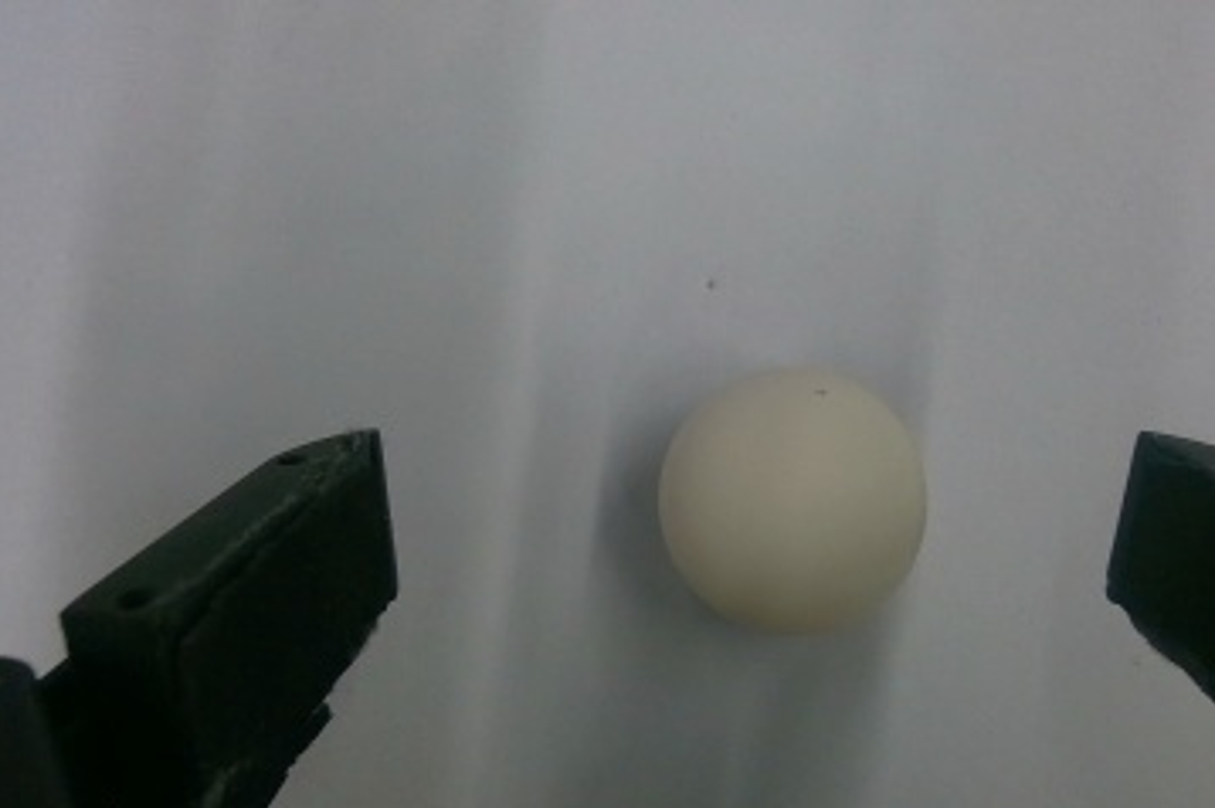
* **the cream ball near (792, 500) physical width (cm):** 3.9
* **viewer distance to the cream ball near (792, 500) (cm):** 9.9
